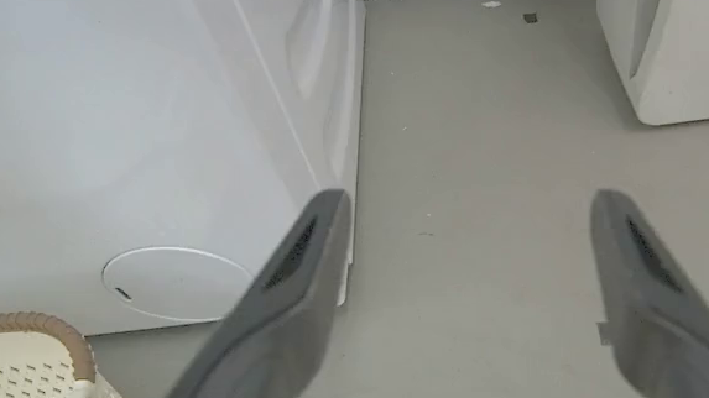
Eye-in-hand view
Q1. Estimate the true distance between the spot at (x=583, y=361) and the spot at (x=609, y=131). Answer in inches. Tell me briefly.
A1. Roughly 10.4in.

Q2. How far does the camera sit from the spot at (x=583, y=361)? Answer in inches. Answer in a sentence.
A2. That's 18.7in.

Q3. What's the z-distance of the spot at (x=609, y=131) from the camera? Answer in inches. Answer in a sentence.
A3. It's 24.3in away.

